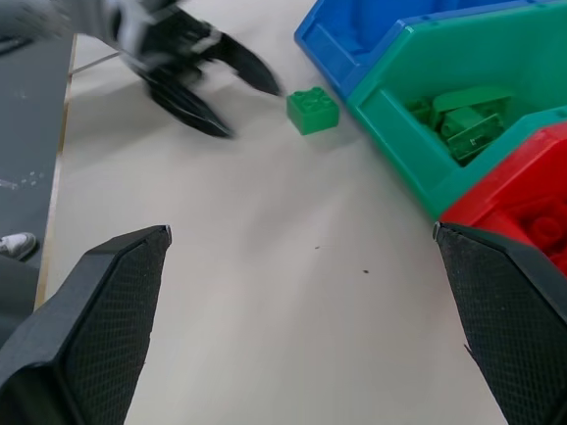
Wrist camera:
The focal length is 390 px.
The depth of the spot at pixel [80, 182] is 285 mm.
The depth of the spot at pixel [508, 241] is 79 mm.
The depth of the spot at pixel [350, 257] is 231 mm.
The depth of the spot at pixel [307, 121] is 301 mm.
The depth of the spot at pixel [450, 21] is 255 mm.
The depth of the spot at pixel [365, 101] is 272 mm.
